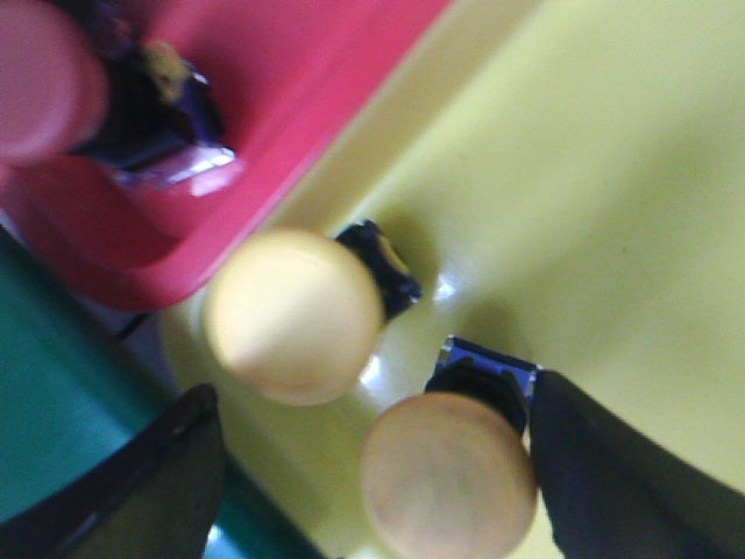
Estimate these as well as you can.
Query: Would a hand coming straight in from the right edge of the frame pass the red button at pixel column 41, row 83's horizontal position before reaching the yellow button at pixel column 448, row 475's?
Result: no
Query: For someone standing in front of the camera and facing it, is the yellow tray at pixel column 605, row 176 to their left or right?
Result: left
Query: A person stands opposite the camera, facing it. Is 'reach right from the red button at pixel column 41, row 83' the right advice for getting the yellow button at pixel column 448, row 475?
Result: no
